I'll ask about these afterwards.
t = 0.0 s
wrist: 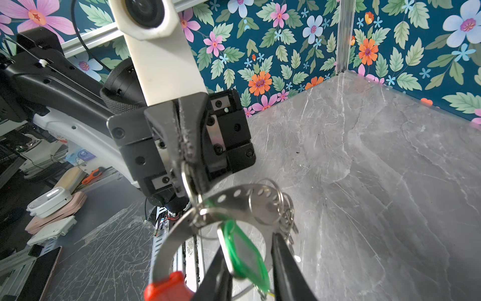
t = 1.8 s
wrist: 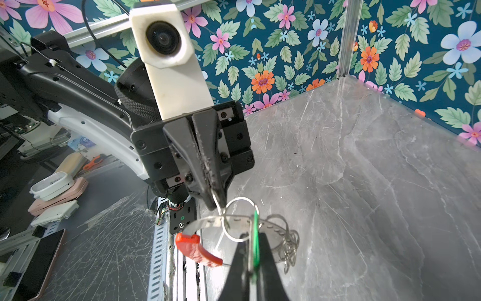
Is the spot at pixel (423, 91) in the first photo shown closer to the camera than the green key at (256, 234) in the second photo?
no
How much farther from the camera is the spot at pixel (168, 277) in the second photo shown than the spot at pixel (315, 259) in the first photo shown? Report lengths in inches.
2.2 inches
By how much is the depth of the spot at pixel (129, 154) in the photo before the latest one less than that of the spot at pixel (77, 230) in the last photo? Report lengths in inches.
15.2 inches
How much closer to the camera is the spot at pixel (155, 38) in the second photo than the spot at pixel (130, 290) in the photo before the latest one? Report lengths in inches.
10.2 inches
